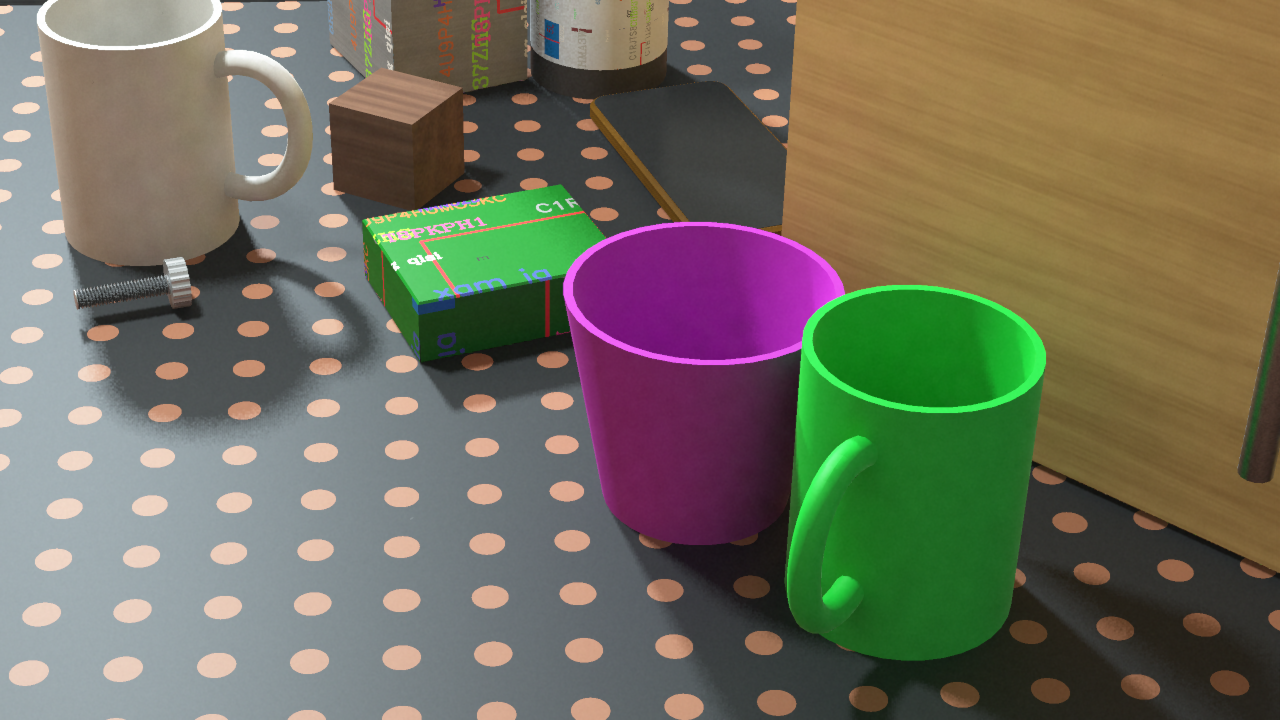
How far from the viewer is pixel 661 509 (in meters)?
0.720

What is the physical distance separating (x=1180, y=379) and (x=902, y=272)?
0.110 metres

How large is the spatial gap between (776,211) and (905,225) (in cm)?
14.9

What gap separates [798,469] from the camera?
26.67 inches

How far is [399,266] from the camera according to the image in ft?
2.712

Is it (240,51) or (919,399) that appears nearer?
(919,399)

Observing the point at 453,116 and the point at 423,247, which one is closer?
the point at 423,247

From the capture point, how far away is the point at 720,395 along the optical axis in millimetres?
683

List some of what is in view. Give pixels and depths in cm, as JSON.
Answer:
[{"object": "cup", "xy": [694, 415], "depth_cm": 68.8}, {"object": "bolt", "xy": [142, 288], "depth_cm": 83.8}]

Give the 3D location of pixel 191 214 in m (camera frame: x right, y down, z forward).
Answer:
(-0.178, -0.058, 0.871)

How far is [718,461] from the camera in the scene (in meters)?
0.702

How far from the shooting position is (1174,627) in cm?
69.7

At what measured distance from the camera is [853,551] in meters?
0.665

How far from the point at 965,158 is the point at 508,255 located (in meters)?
0.190

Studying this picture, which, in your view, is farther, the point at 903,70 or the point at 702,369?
the point at 903,70

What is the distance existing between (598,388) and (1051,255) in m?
0.158

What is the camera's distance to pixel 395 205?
921 millimetres

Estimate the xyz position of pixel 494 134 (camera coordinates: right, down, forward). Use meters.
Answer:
(-0.065, -0.101, 0.981)
